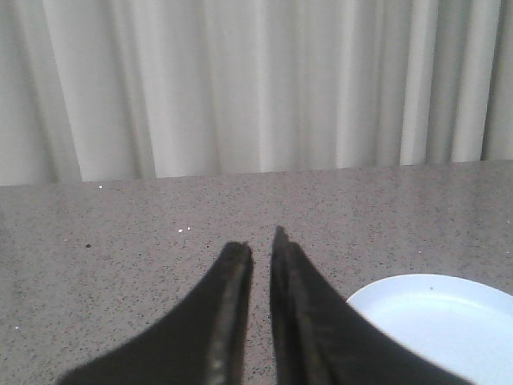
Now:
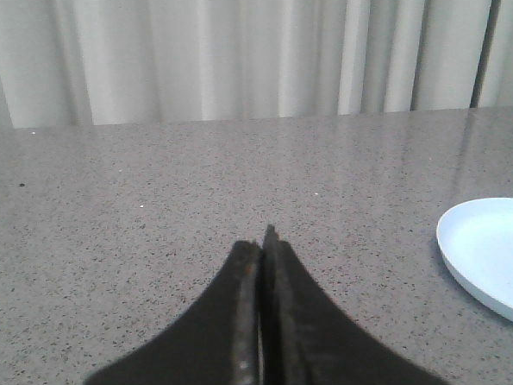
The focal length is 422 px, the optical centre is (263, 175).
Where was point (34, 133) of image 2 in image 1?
[101, 187]
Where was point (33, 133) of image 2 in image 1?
[100, 187]
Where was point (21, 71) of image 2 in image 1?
[92, 129]
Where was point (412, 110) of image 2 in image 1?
[483, 160]
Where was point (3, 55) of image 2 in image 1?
[76, 115]
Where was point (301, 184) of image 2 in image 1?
[363, 249]
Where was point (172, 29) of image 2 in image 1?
[232, 86]
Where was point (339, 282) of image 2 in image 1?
hidden
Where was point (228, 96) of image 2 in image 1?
[285, 148]
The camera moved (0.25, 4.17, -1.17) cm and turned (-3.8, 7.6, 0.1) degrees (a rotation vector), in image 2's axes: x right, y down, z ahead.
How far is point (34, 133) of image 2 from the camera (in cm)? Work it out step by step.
Same point in image 1: (101, 187)
Lens distortion: small
Without the rotation = (101, 187) rotated by (3.8, -7.6, -0.1) degrees = (33, 159)
Parallax in y = 159 - 133 = 26 px
Pixels from centre = 159 - 175 = -16 px
Depth = (focal length · move down - pixels from centre · move ahead) / parallax = (422 · 4.17 - (-16) · (-1.17)) / 26 = (1759.74 - 18.72) / 26 = 1741.02 / 26 = 67.0 cm
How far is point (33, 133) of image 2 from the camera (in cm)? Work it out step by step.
Same point in image 1: (100, 187)
Lens distortion: small
Without the rotation = (100, 187) rotated by (3.8, -7.6, -0.1) degrees = (32, 159)
Parallax in y = 159 - 133 = 26 px
Pixels from centre = 159 - 175 = -16 px
Depth = (focal length · move down - pixels from centre · move ahead) / parallax = (422 · 4.17 - (-16) · (-1.17)) / 26 = (1759.74 - 18.72) / 26 = 1741.02 / 26 = 67.0 cm
